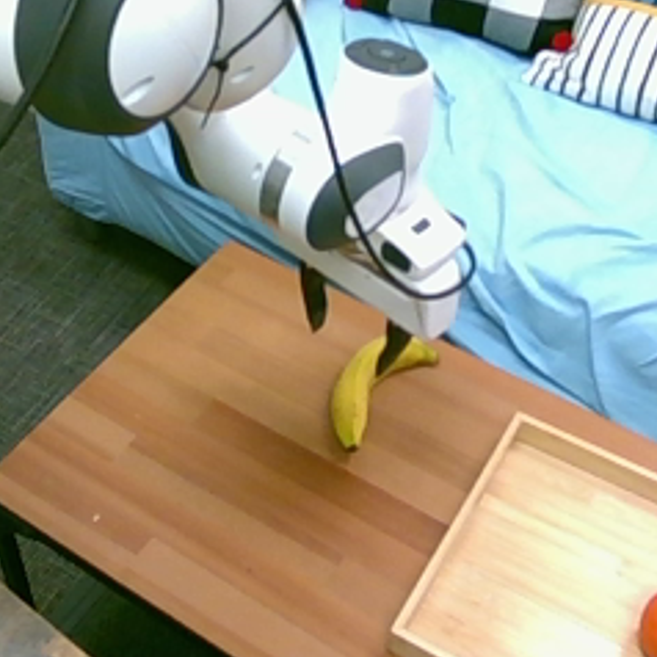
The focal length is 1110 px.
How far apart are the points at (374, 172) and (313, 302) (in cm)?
29.4
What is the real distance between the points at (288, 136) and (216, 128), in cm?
5.9
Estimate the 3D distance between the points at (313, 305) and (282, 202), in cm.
28.3
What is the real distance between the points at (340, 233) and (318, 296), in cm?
25.7
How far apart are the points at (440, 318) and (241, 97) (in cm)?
39.3
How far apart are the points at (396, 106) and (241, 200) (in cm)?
14.2
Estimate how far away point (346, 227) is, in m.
0.861
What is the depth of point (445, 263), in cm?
97.6
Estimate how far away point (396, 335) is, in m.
1.051
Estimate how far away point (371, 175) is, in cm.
85.1
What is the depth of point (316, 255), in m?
1.072
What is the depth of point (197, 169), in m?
0.910
